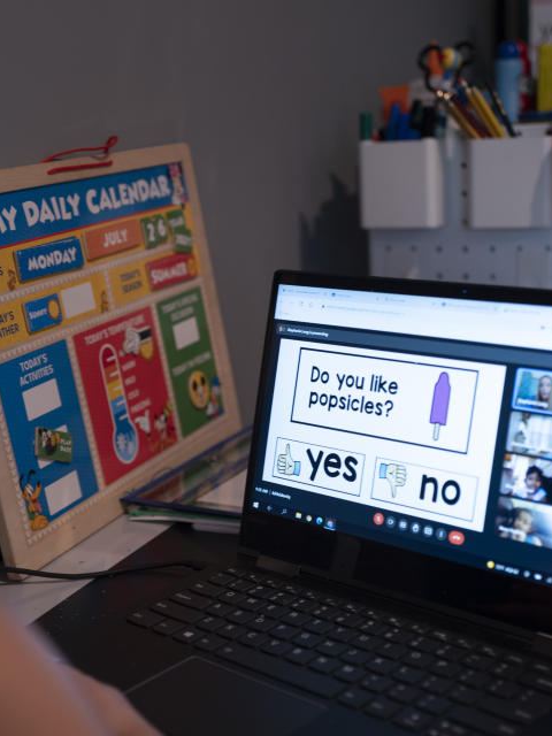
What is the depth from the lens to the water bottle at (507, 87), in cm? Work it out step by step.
Opposite edges: (510, 41), (510, 124)
Actual size across the line of sight ≈ 13.4 cm
Size in pixels = 124 - 41 = 83 px
Focal length ≈ 980 px
Depth = focal length · actual size / size in pixels = 980 · 13.4 / 83 = 158.2 cm
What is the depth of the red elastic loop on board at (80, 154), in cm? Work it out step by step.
Opposite edges: (41, 162), (118, 139)
Actual size across the line of sight ≈ 9.4 cm
Size in pixels = √((118 - 41)² + (162 - 139)²) = 80 px
Depth = focal length · actual size / size in pixels = 980 · 9.4 / 80 = 115.2 cm
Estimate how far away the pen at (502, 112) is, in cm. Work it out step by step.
Opposite edges: (487, 89), (513, 137)
Actual size across the line of sight ≈ 8.1 cm
Size in pixels = √((513 - 487)² + (137 - 89)²) = 55 px
Depth = focal length · actual size / size in pixels = 980 · 8.1 / 55 = 144.3 cm
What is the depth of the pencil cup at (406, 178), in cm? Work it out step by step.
Opposite edges: (403, 140), (403, 229)
Actual size across the line of sight ≈ 13.6 cm
Size in pixels = 229 - 140 = 89 px
Depth = focal length · actual size / size in pixels = 980 · 13.6 / 89 = 149.8 cm
